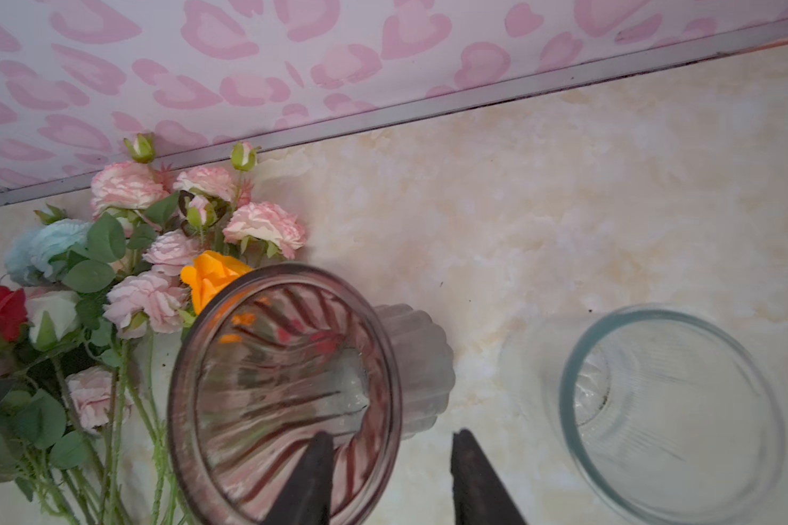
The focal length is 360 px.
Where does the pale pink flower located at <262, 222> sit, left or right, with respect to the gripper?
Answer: left
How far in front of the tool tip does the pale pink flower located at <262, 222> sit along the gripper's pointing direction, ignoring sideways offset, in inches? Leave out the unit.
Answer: 10.1
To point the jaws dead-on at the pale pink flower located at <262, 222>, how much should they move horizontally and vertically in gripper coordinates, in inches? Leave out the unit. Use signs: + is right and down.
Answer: -4.6, 1.9
